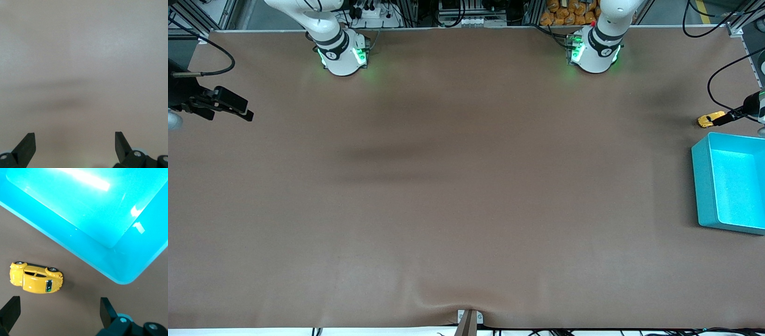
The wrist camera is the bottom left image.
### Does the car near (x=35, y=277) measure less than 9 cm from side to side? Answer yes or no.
yes

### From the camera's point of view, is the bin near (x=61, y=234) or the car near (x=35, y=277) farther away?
the car

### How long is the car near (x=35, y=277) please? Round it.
11 cm

